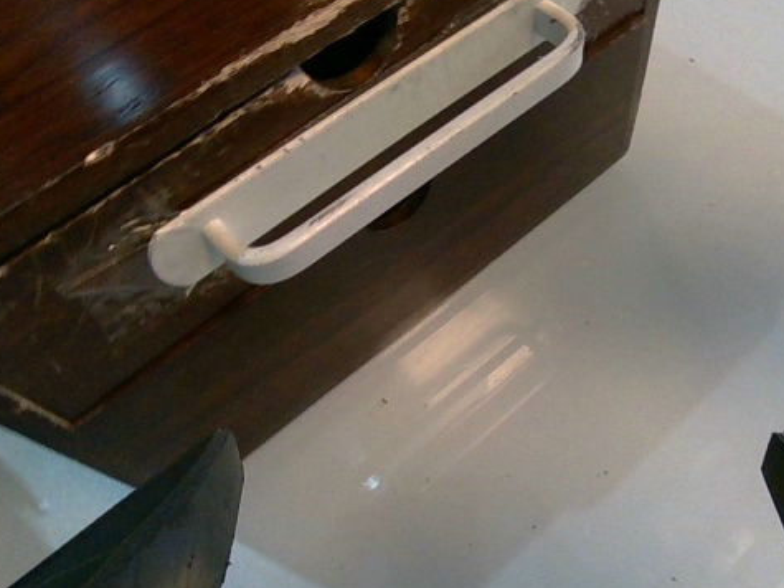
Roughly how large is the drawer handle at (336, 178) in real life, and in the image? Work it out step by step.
Actual size ≈ 18.1 cm
Edges: (177, 285), (576, 18)
Apparent size = √((576 − 177)² + (285 − 18)²) = 480 px
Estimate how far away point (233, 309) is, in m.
0.258
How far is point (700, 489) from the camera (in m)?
0.328
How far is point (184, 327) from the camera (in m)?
0.247
